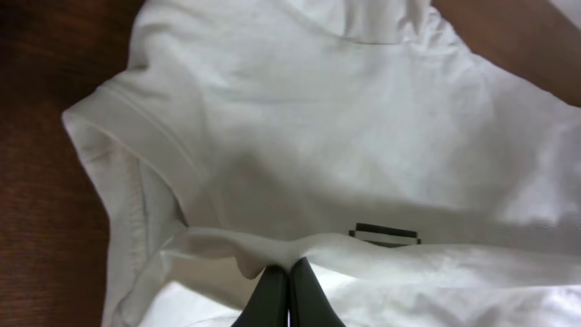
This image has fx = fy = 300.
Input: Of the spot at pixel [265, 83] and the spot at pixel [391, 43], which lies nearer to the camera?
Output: the spot at pixel [265, 83]
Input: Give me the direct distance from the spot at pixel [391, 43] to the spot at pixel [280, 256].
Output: 210 millimetres
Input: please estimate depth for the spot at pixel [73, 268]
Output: 137 millimetres
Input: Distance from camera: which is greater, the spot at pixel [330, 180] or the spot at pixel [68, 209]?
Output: the spot at pixel [330, 180]
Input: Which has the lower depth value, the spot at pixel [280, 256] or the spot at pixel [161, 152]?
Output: the spot at pixel [280, 256]
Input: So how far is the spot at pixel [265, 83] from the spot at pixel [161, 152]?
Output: 79 millimetres
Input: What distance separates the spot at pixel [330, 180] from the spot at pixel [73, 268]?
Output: 152 millimetres
